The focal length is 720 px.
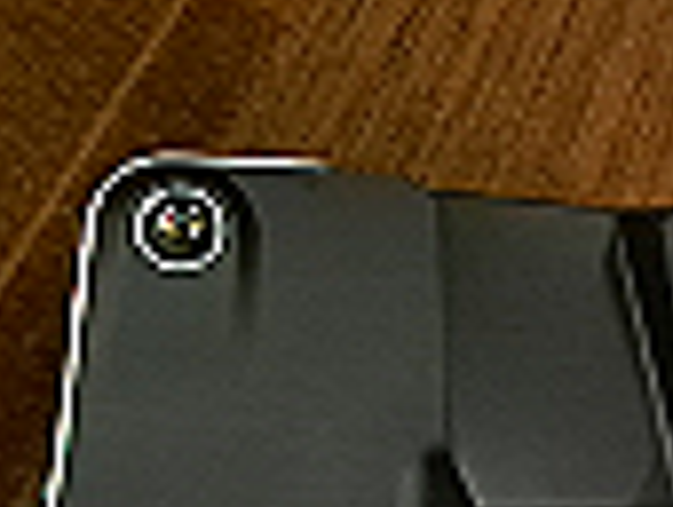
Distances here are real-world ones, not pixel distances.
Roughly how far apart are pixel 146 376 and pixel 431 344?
0.174 m

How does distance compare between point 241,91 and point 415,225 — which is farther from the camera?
point 241,91

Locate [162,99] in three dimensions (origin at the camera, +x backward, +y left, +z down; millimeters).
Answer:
(-754, 177, -159)

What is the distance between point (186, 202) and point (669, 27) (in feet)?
2.711

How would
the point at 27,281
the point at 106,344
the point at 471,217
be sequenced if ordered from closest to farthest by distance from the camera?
1. the point at 106,344
2. the point at 471,217
3. the point at 27,281

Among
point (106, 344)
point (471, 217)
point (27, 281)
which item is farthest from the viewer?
point (27, 281)

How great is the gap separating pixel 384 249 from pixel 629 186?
1.865 feet

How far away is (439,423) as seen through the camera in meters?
0.444

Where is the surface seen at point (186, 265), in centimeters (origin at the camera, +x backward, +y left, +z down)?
(-44.6, 9.0, 0.7)

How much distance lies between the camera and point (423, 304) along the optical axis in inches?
18.46

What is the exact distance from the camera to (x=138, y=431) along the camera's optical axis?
0.417 metres

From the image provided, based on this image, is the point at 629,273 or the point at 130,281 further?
the point at 629,273

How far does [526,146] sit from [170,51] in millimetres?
430

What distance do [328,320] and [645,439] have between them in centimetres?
25.3

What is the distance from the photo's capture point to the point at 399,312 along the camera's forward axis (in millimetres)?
464

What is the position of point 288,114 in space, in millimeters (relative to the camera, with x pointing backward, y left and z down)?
(-788, 50, -151)

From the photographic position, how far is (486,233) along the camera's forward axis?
53.5cm

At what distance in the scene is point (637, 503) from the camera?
490mm

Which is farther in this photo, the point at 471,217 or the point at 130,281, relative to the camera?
the point at 471,217

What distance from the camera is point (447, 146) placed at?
2.750ft

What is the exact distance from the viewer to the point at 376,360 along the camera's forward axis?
451 mm

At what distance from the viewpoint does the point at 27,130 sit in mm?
712

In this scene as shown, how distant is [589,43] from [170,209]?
2.301ft
